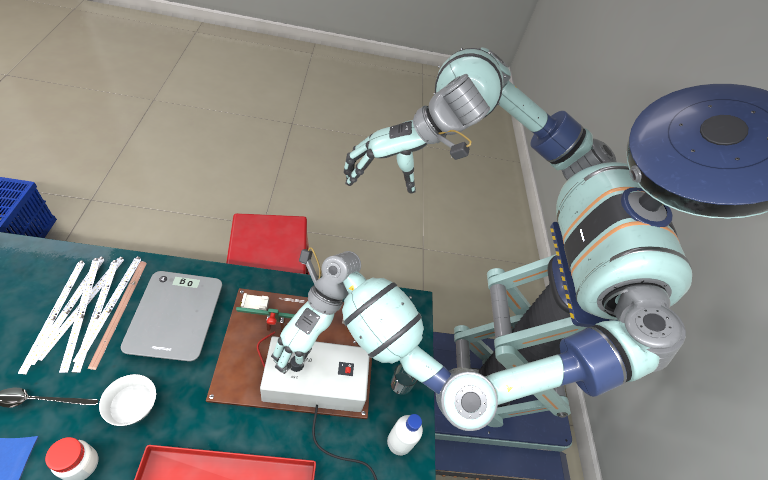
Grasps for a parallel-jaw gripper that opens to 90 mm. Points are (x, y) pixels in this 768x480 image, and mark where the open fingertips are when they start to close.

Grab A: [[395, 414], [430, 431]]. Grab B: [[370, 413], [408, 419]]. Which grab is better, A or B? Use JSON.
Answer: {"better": "A", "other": "finger_hits_object"}

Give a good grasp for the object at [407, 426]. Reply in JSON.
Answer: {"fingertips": [[392, 420], [430, 430]]}

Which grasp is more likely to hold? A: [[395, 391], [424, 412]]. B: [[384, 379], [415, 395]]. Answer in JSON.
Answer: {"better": "B", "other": "finger_hits_object"}

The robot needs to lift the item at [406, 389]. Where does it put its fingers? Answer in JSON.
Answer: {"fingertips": [[386, 383], [412, 393]]}

